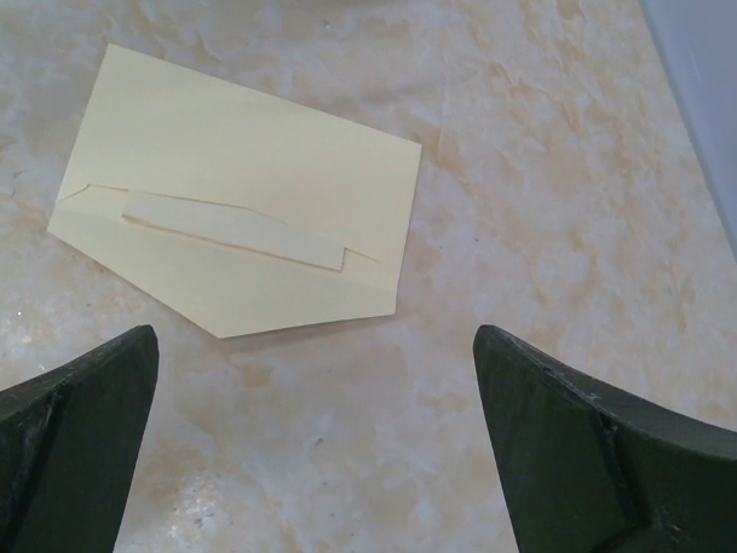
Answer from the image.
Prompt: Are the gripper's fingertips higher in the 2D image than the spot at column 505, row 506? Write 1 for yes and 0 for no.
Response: 1

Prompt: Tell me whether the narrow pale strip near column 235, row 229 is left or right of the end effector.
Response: Left

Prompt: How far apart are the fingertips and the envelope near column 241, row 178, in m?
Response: About 0.214 m

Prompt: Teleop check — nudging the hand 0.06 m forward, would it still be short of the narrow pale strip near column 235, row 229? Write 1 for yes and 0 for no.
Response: 1

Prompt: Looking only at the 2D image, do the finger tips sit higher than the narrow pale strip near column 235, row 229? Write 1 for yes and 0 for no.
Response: 0

